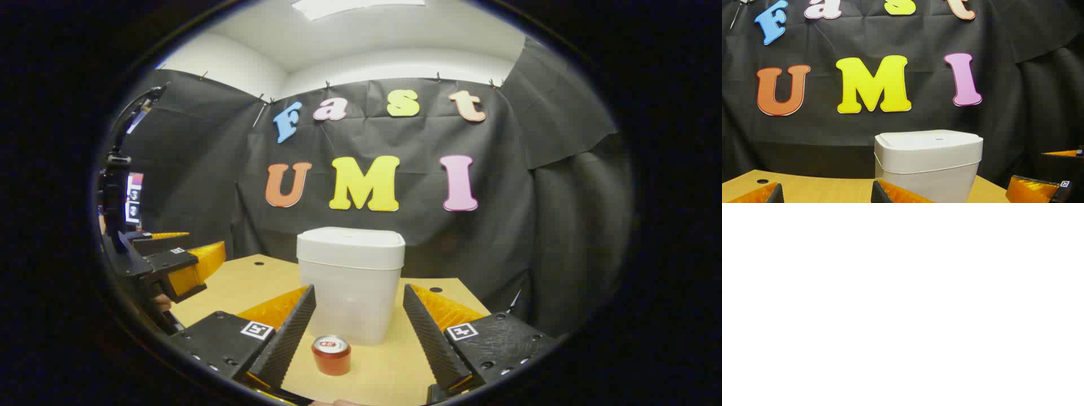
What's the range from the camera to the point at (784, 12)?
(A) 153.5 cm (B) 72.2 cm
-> B
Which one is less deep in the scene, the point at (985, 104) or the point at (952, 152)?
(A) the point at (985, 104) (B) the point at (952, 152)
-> B
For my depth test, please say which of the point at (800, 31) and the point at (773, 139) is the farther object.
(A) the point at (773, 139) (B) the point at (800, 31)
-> B
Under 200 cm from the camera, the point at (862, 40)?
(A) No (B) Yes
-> B
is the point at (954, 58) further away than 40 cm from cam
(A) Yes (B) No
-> A
